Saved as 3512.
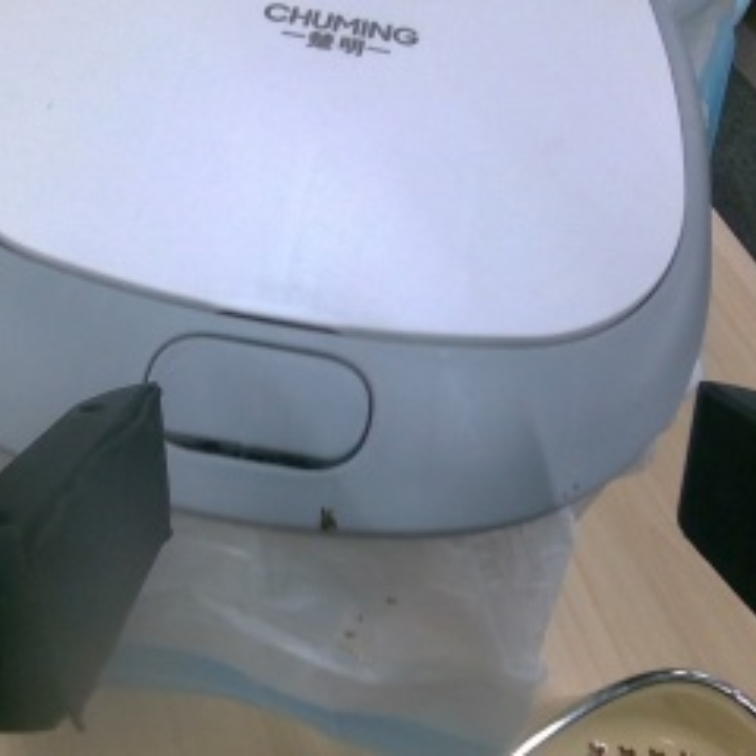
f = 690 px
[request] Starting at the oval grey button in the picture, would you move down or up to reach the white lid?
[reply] Up.
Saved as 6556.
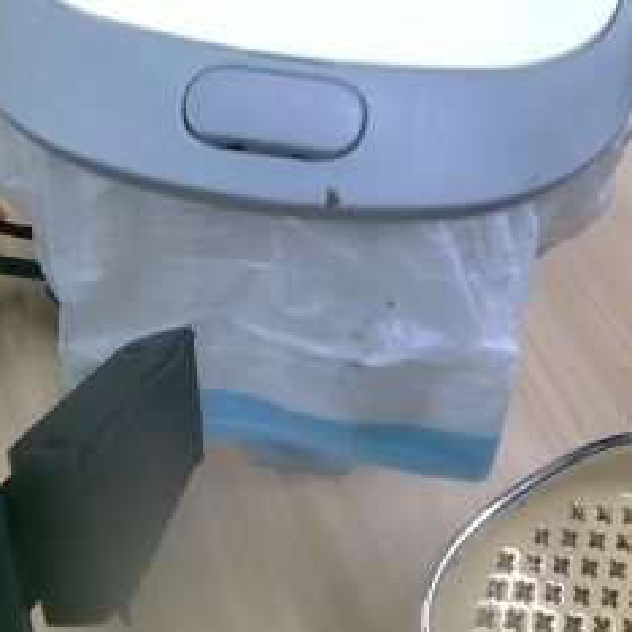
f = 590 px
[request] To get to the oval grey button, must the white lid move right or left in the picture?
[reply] Left.
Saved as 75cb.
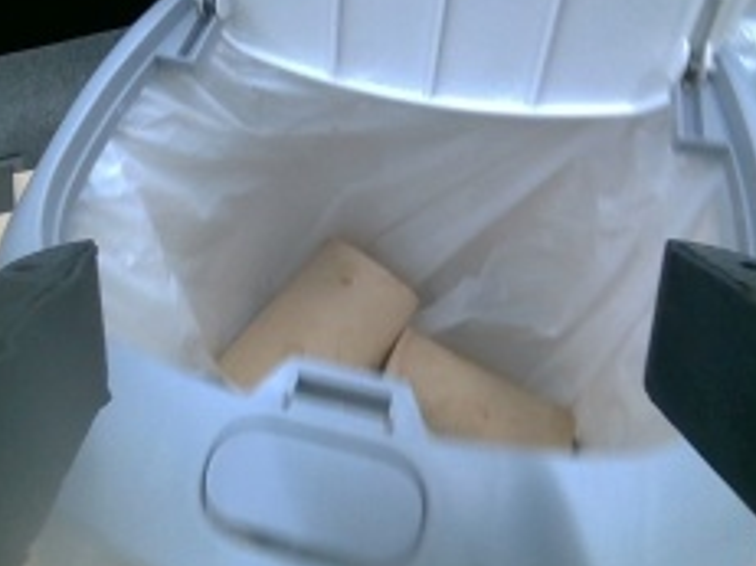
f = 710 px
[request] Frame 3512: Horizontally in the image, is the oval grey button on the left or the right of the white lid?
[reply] Left.
